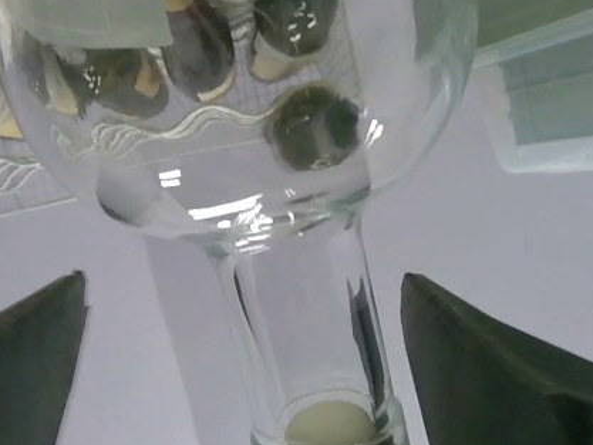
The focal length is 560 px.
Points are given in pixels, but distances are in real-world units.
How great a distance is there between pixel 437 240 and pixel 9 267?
517 millimetres

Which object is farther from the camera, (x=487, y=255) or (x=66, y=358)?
(x=487, y=255)

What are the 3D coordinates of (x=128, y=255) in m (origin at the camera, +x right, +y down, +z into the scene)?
(-0.255, 0.049, 0.834)

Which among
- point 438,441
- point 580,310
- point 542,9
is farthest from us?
point 580,310

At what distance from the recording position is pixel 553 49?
1.330ft

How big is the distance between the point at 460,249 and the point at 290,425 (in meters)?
0.589

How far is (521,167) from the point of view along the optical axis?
1.543 feet

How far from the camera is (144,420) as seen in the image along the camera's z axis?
82.4 centimetres

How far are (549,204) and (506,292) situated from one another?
11.3 cm

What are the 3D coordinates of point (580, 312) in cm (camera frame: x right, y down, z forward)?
(31.2, 9.8, 63.0)

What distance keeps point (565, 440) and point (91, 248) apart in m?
0.778

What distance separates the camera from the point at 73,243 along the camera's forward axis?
0.744 m

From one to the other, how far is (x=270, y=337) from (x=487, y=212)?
1.900 ft

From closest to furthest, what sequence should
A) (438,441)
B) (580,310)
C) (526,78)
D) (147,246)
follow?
(438,441) < (526,78) < (580,310) < (147,246)

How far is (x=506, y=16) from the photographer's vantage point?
1.364ft

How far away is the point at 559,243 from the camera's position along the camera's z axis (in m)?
0.624

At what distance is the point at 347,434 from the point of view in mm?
113

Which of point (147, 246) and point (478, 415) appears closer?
point (478, 415)

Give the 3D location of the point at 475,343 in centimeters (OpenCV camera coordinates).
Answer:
(2.8, 1.9, 9.1)

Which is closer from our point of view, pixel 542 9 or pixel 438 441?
pixel 438 441

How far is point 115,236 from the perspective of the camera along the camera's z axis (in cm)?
81.4

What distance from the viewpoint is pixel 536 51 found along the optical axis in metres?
0.417

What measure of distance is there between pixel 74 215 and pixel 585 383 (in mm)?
762
